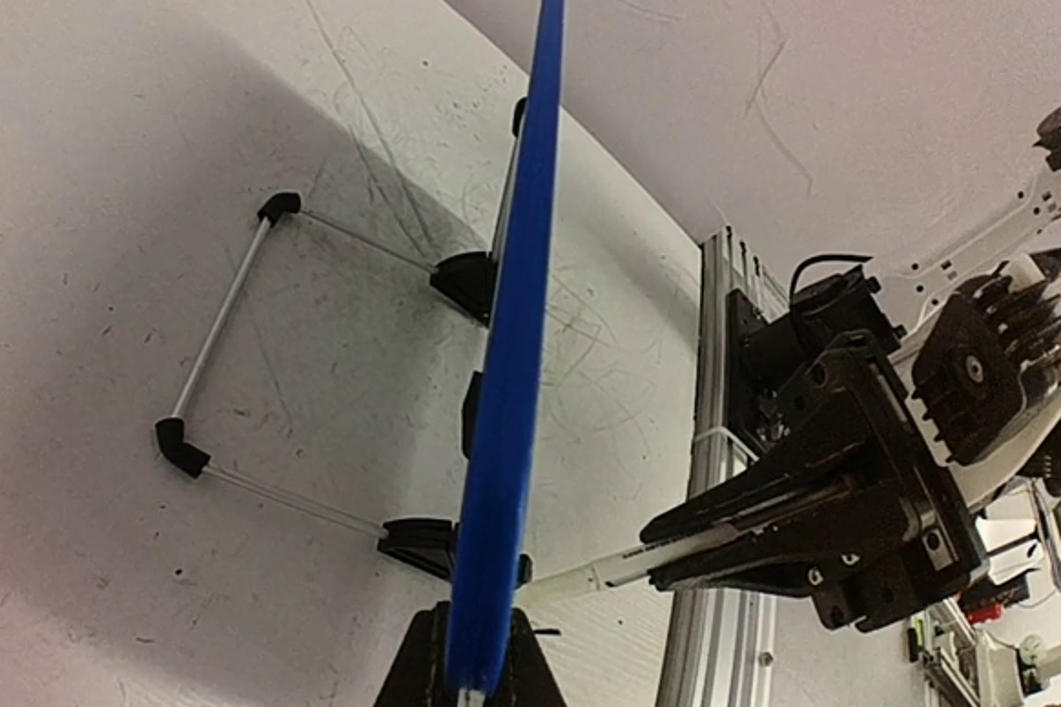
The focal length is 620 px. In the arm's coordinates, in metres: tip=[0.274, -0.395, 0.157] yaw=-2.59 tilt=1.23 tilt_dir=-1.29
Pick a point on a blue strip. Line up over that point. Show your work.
Blue strip: at (496, 476)
Spot straight below the gripper: (222, 673)
Error right in the picture ≈ -0.028 m, ignoring height (the point only appears right of the landing spot because of the viewpoint)
Error up in the picture ≈ 0.006 m
Picture right, in the arm's axes = (cos(yaw), sin(yaw)) = (cos(-2.59), sin(-2.59)) = (-0.852, -0.524)
Picture up, in the arm's axes = (-sin(yaw), cos(yaw)) = (0.524, -0.852)
Move = error right * picture right + error up * picture up = -0.028 * (-0.852, -0.524) + 0.006 * (0.524, -0.852) = (0.027, 0.010) m
Goal = tip + move = (0.274, -0.395) + (0.027, 0.010) = (0.301, -0.385) m
Distance to move = sqrt(0.027^2 + 0.010^2) = 0.029 m
Already lined up (within 0.02 m)? 0.029 >= 0.02, so no
